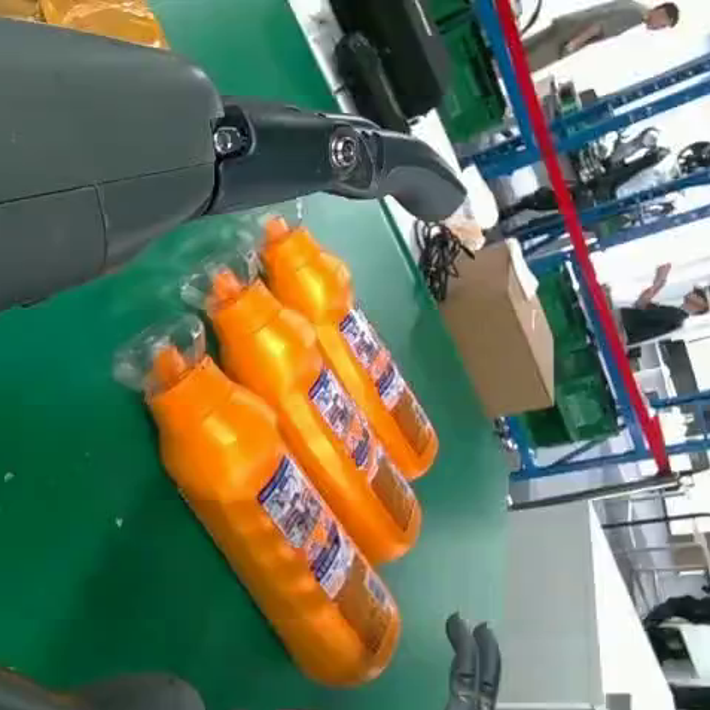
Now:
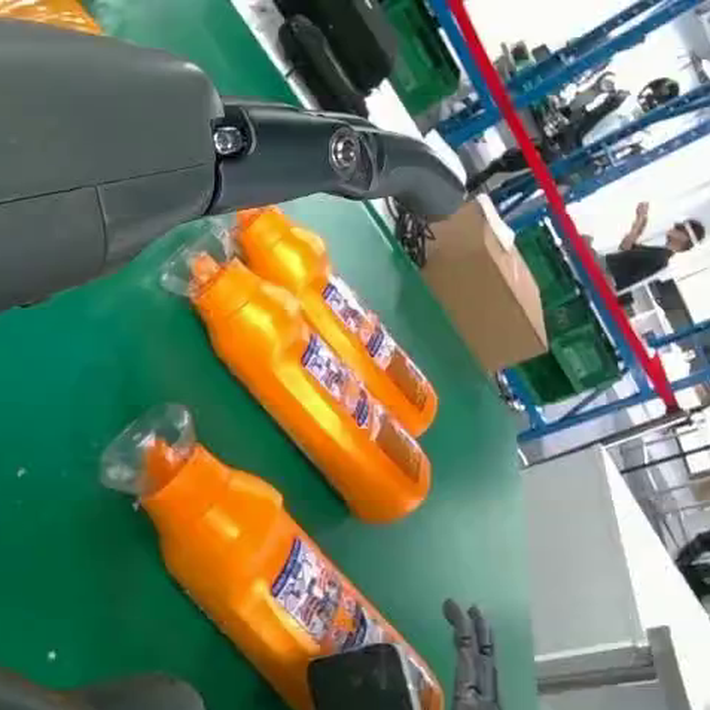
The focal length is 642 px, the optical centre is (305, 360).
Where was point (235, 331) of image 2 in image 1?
[249, 353]
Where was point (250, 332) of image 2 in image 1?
[263, 357]
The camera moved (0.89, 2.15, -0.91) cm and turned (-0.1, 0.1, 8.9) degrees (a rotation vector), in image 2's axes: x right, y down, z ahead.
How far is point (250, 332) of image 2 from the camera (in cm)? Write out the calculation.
Same point in image 1: (263, 357)
Lens distortion: small
Corrected for the turn = (263, 357) rotated by (0.1, -0.1, -8.9) degrees = (262, 363)
Parallax in y = 363 − 332 = 31 px
Pixels from centre = 363 − 360 = 3 px
Depth = (focal length × move down − pixels from centre × move ahead) ÷ parallax = (642 × 2.15 − 3 × (-0.91)) ÷ 31 = (1380.3 − (-2.73)) ÷ 31 = 1383.03 ÷ 31 = 44.6 cm
